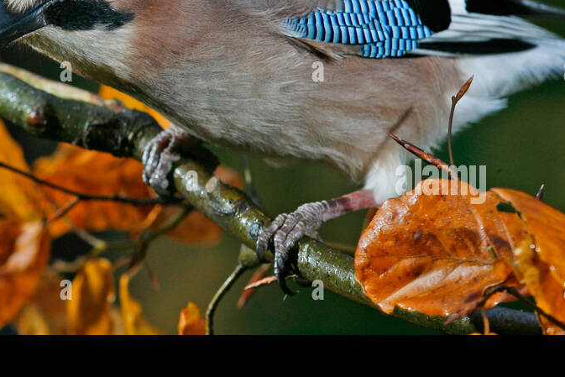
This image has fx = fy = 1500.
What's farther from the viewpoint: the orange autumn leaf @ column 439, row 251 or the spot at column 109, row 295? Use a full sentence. Ranking the orange autumn leaf @ column 439, row 251 and the spot at column 109, row 295 by depth, the farther comes out as the spot at column 109, row 295.
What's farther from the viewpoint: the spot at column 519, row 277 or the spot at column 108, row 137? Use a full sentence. Ranking the spot at column 519, row 277 and the spot at column 108, row 137 by depth, the farther comes out as the spot at column 108, row 137.
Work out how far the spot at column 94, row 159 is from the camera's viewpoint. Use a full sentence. Looking through the camera, the spot at column 94, row 159 is about 69.8 centimetres away.
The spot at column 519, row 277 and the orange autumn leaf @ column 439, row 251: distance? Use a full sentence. The spot at column 519, row 277 and the orange autumn leaf @ column 439, row 251 are 2.9 centimetres apart.
